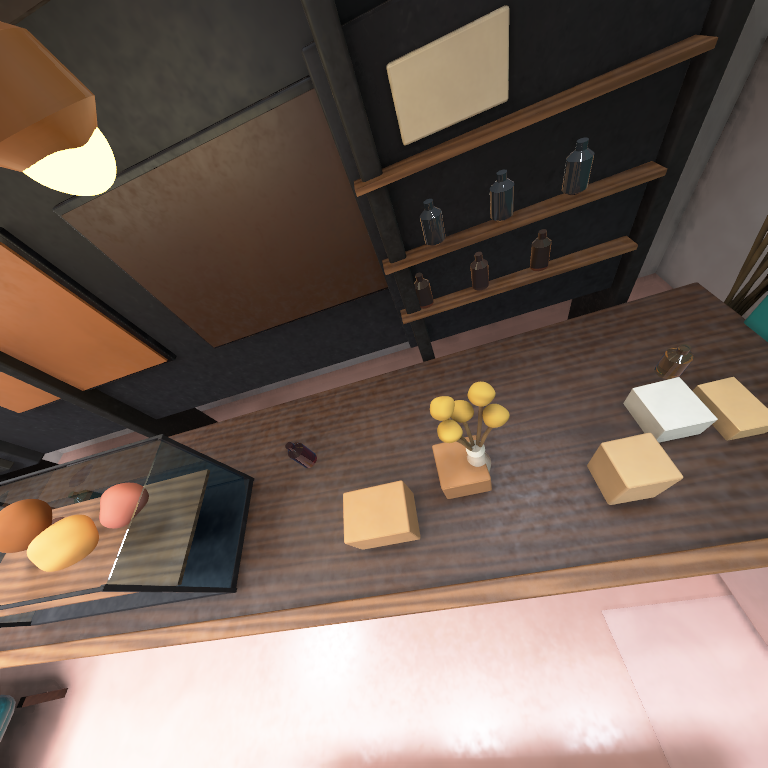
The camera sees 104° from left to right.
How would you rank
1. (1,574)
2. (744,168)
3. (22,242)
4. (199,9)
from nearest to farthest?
(199,9), (22,242), (1,574), (744,168)

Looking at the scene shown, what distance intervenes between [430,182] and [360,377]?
250.4 centimetres

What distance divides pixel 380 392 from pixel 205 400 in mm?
1499

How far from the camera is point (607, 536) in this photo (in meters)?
1.193

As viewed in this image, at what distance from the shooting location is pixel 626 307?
1.741 meters

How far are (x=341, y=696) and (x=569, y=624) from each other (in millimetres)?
1595

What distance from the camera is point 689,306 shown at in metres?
1.624

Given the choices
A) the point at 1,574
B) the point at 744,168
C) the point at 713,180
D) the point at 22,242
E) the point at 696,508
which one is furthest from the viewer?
the point at 713,180

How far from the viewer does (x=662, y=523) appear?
116.3 cm

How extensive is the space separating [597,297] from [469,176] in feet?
4.462

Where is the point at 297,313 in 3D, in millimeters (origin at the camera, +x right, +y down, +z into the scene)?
(-513, -418, 1760)

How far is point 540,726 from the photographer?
169.0cm

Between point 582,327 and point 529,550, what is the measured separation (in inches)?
50.56

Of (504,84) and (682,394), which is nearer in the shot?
(504,84)

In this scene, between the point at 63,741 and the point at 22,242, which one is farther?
the point at 63,741

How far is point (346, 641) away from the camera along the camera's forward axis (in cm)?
219.1

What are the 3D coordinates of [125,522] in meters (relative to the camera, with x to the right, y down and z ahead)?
(-1.120, 0.600, 1.287)

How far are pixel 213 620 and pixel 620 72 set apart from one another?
2.826 m

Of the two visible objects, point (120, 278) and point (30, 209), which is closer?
point (30, 209)

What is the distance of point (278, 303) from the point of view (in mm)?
1691

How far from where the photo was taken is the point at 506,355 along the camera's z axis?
1.815 metres

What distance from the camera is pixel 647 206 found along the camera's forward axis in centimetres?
142.9

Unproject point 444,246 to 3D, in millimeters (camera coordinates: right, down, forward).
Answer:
(293, -665, 1436)
